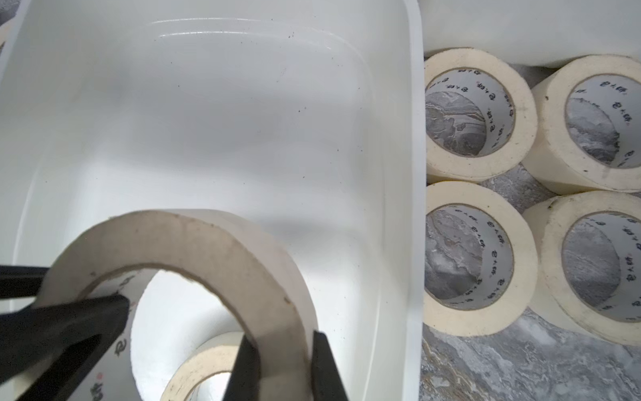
### Distance of the spot at 576,74 from the lens? (in inches) Round it.
11

### Identify the one closer to the camera: the spot at 37,339 or the spot at 548,113.
spot at 37,339

### The spot at 582,329 is how far from the camera? (in inches) Round it.
9

### Tell me the distance from the camera to the spot at 133,397. (in inches) Round it.
4

### What is the true 3D distance from the spot at 582,329 to the spot at 37,339? (in inches) Round it.
13

